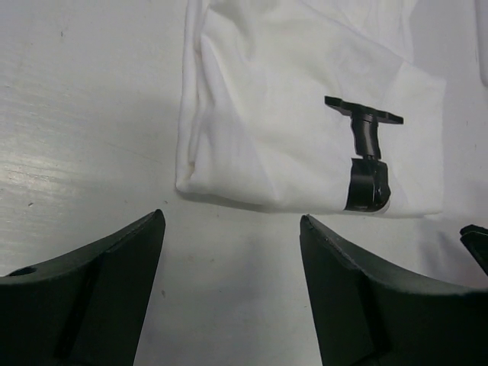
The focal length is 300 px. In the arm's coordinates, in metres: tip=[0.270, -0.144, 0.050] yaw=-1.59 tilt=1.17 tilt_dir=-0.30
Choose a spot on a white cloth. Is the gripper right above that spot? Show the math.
White cloth: at (261, 141)
Spot straight below the gripper: (198, 224)
Gap right in the picture ≈ 0.030 m
Gap up in the picture ≈ 0.053 m
Picture right, in the arm's axes = (cos(yaw), sin(yaw)) = (cos(-1.59), sin(-1.59)) = (-0.019, -1.000)
Picture up, in the arm's axes = (-sin(yaw), cos(yaw)) = (1.000, -0.019)
Move = gap right × picture right + gap up × picture up = 0.030 × (-0.019, -1.000) + 0.053 × (1.000, -0.019) = (0.052, -0.031) m
Goal = tip + move = (0.270, -0.144) + (0.052, -0.031) = (0.322, -0.175) m
Distance to move = √(0.052² + (-0.031)²) = 0.061 m
Lined up (within 0.02 m)? 0.061 ≥ 0.02, so no
